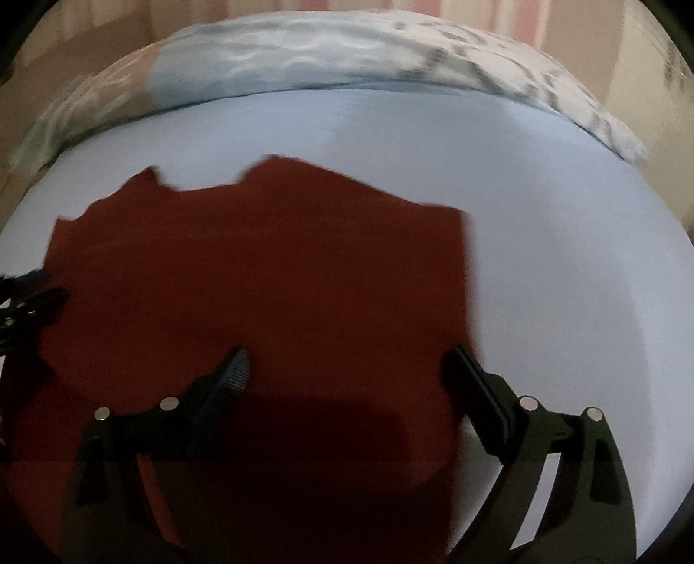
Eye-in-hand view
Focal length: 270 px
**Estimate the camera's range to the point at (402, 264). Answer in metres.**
roughly 0.138m

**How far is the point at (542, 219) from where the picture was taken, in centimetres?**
roughly 18.4cm

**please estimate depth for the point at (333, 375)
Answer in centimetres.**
roughly 11.1cm

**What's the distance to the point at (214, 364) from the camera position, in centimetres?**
roughly 11.3cm

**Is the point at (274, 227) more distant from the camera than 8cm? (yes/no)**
yes

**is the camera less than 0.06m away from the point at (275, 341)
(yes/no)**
no

